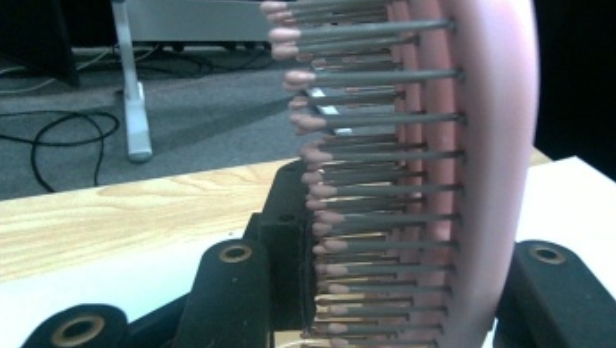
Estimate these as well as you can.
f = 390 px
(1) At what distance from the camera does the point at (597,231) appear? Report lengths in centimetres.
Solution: About 32.8 cm
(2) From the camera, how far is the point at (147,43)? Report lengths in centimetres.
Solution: About 182.7 cm
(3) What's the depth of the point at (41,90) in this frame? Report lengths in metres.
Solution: About 1.520 m
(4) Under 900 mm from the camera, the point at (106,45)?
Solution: No
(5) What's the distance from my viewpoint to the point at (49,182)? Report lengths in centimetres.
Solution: About 116.5 cm
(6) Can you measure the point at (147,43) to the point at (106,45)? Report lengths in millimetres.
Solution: About 172 mm
